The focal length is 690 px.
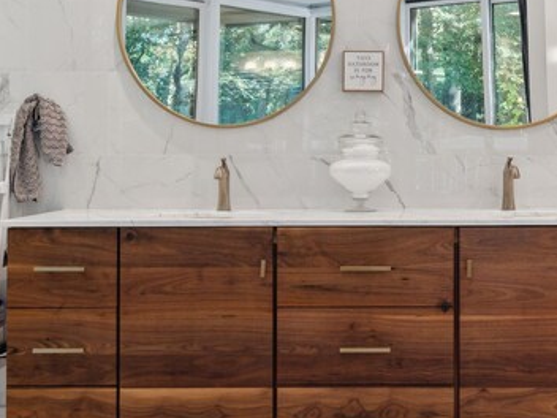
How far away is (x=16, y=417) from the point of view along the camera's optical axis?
240 centimetres

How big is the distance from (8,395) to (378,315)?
1212 millimetres

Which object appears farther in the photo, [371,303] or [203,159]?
[203,159]

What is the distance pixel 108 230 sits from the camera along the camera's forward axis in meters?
2.34

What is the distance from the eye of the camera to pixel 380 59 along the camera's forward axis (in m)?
2.68

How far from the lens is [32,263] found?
2.37m

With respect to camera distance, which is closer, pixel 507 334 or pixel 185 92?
pixel 507 334

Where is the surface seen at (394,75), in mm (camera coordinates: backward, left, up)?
(-2703, -463, 533)

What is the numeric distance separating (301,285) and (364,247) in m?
0.24

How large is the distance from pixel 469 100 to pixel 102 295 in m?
1.52

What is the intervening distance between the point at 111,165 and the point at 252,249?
2.83 ft

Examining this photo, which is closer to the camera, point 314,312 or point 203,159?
point 314,312

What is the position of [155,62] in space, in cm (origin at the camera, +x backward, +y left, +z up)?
(-280, 48, 58)

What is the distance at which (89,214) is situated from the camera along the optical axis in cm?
253

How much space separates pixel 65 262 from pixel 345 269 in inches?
35.6

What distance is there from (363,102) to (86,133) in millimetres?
1107

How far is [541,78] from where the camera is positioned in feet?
8.57

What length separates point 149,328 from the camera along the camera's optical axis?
7.66 ft

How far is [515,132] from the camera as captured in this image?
2.65 m

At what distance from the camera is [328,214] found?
8.00 feet

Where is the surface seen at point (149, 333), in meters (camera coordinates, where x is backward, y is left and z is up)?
(-2.33, 0.41, -0.40)
